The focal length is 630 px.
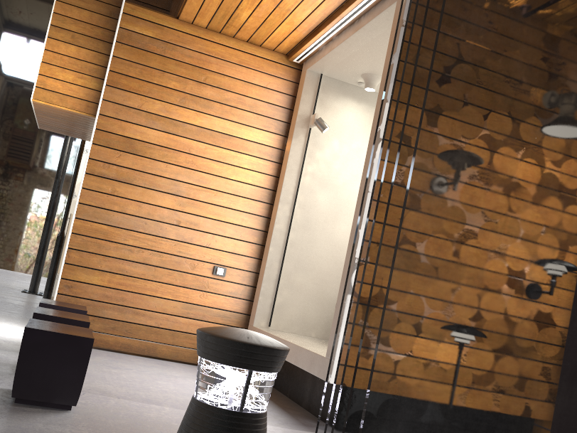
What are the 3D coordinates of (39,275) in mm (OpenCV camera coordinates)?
(-3947, 933, 9829)

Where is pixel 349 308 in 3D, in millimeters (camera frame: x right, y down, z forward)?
(149, 228, 1545)

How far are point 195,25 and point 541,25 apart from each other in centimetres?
474

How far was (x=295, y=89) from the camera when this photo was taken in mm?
6153

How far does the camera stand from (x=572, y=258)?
5.08ft

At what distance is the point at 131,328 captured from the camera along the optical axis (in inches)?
218

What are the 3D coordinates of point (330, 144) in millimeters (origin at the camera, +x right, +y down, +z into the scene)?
(394, -681, 6047)

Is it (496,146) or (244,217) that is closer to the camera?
(496,146)

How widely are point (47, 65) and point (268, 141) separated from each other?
2.51 m

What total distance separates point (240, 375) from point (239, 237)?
14.0 feet

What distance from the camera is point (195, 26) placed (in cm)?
586

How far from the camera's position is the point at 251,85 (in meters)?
6.01

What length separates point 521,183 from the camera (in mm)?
1508

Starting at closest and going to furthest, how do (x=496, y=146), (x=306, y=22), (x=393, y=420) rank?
(x=393, y=420) → (x=496, y=146) → (x=306, y=22)

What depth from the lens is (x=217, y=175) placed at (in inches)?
231

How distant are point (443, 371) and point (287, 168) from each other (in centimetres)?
456

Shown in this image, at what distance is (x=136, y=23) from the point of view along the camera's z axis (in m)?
5.68

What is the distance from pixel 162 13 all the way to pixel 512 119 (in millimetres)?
4866

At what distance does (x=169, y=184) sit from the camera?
18.7ft

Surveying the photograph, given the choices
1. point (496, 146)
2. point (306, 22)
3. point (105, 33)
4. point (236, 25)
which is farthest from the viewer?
point (105, 33)

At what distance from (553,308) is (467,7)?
0.74 meters

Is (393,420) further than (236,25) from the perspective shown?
No
